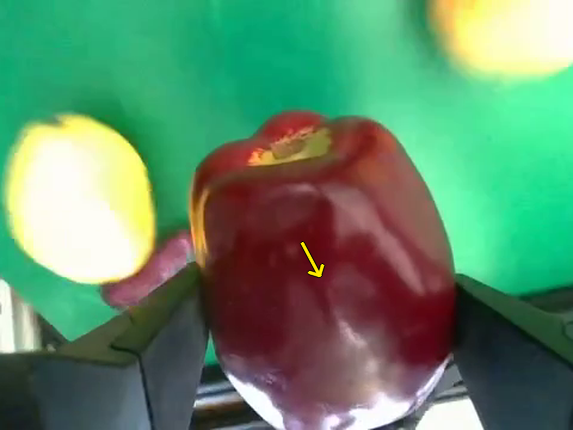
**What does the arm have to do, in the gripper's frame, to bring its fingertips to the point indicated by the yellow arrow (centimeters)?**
0.7cm left, 1.9cm up, 2.9cm back.

